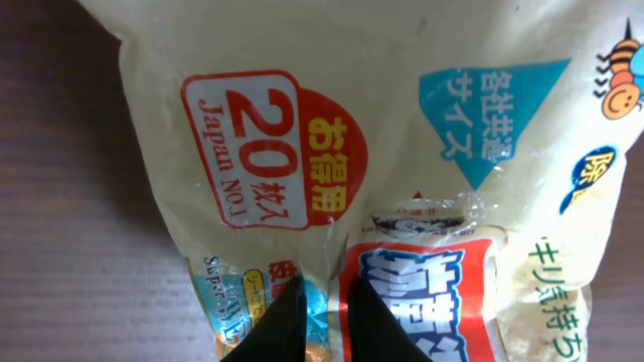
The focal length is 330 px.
point (8, 197) depth (cm):
8.1
distance between point (274, 128) and point (8, 197) (cm):
7.0
camera-nearest of point (599, 298) and point (366, 73):
point (366, 73)
3D distance between point (599, 298) and point (495, 39) (cm):
14.3
